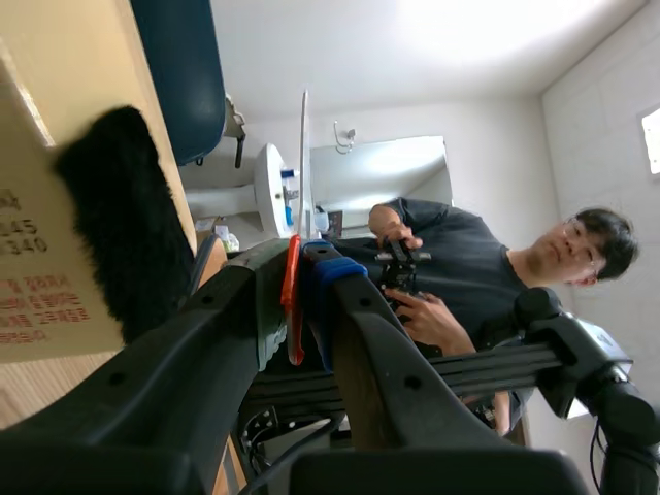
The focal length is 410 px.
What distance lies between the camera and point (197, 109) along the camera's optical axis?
583 mm

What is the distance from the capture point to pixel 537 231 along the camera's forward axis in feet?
8.939

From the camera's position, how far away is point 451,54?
2178 millimetres

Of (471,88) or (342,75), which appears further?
(471,88)

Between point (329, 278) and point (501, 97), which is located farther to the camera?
point (501, 97)

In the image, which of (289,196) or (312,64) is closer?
(312,64)

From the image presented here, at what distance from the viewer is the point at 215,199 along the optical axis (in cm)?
252.7

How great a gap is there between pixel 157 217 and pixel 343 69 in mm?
2279

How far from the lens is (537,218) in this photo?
273.1 cm

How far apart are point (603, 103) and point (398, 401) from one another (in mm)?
2730

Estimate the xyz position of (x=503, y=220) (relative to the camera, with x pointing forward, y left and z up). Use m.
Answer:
(2.735, -1.139, 0.170)

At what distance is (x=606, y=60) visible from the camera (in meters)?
2.153

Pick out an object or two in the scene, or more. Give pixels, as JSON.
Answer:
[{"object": "person", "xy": [443, 259]}, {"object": "white disc", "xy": [306, 155]}]

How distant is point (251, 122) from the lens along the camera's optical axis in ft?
9.081

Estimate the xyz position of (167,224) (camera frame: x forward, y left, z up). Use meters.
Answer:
(0.189, 0.079, 0.010)

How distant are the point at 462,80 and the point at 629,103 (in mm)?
904

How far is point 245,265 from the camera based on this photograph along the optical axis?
10.5cm

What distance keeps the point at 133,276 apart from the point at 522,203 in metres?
2.923
